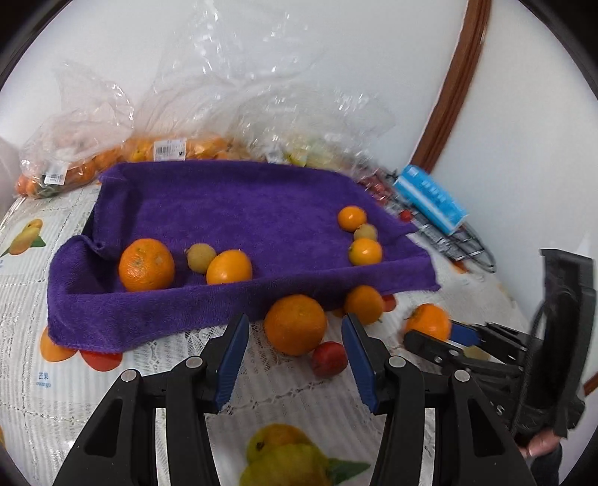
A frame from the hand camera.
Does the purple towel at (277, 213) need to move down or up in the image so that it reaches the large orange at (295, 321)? down
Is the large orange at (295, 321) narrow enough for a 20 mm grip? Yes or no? no
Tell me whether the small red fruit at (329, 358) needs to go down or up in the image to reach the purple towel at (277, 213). up
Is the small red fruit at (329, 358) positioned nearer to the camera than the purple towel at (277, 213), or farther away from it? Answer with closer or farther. closer
